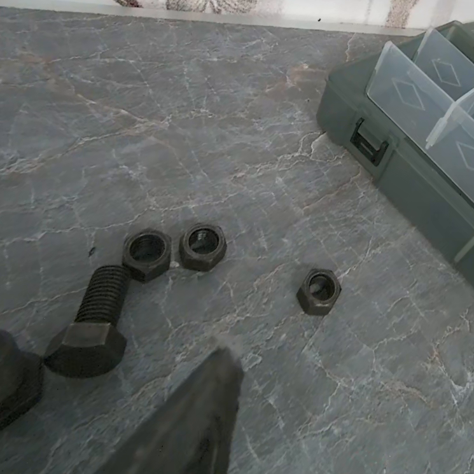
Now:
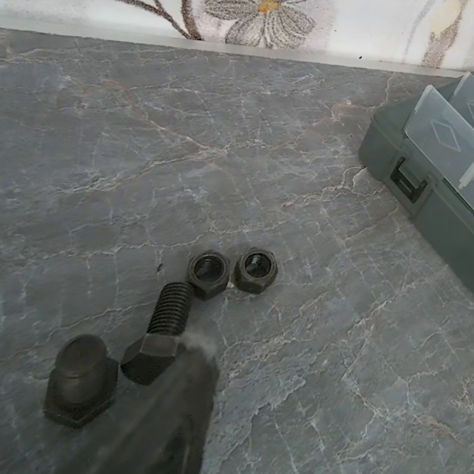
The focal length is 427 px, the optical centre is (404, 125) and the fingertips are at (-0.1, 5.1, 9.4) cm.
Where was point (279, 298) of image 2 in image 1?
[231, 274]
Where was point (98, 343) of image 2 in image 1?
[5, 339]
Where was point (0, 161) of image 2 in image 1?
out of view
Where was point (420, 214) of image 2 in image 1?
[383, 177]
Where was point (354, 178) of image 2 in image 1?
[312, 144]
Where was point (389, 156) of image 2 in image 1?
[348, 119]
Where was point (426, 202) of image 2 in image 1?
[389, 163]
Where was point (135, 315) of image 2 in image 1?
[63, 304]
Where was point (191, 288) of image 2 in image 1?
[127, 271]
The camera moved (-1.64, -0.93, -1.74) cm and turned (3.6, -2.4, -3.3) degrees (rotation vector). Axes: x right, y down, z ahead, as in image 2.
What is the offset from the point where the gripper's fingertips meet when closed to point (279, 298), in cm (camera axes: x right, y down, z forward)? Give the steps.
In image 1: (231, 274)
Lens distortion: small
Corrected for the turn = (231, 274) rotated by (-3.6, 2.4, 3.3) degrees = (239, 292)
Shift in x = 239 - 279 = -40 px
Pixels from centre = 239 - 404 = -165 px
Depth = (focal length * move right - pixels from centre * move ahead) / shift = (427 * (-1.64) - (-165) * (-1.74)) / (-40) = (-700.28 - 287.1) / (-40) = -987.38 / (-40) = 24.7 cm
Right of the camera ~ -7.3 cm
Down from the camera ~ 9.4 cm
From the fingertips = (right, down, depth) - fingertips = (-7.3, 9.4, 24.7) - (-0.1, 5.1, 9.4) = (-7.2, 4.3, 15.3) cm
Is that point where the fingertips would close? no
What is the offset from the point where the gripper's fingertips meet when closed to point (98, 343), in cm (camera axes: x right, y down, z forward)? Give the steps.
In image 1: (5, 339)
Lens distortion: small
Corrected for the turn = (5, 339) rotated by (-3.6, 2.4, 3.3) degrees = (13, 342)
Shift in x = 13 - 98 = -85 px
Pixels from centre = 13 - 404 = -391 px
Depth = (focal length * move right - pixels from centre * move ahead) / shift = (427 * (-1.64) - (-391) * (-1.74)) / (-85) = (-700.28 - 680.34) / (-85) = -1380.62 / (-85) = 16.2 cm
Right of the camera ~ -11.7 cm
Down from the camera ~ 7.8 cm
From the fingertips = (right, down, depth) - fingertips = (-11.7, 7.8, 16.2) - (-0.1, 5.1, 9.4) = (-11.6, 2.7, 6.8) cm
Is that point where the fingertips would close? no
